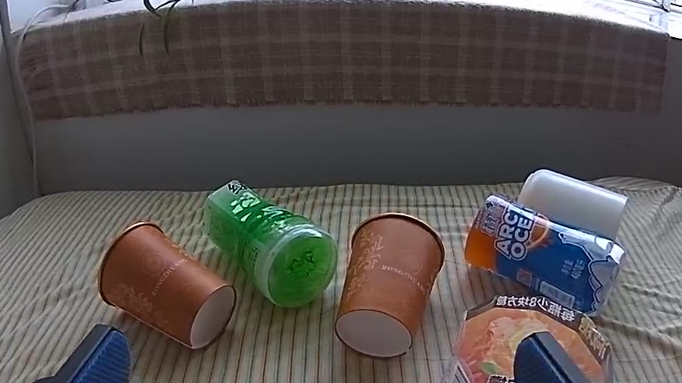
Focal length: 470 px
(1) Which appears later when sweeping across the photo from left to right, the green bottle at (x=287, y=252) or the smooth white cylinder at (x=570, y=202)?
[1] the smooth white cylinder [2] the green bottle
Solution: 1
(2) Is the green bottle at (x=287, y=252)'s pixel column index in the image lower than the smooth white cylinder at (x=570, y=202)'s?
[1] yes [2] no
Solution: 1
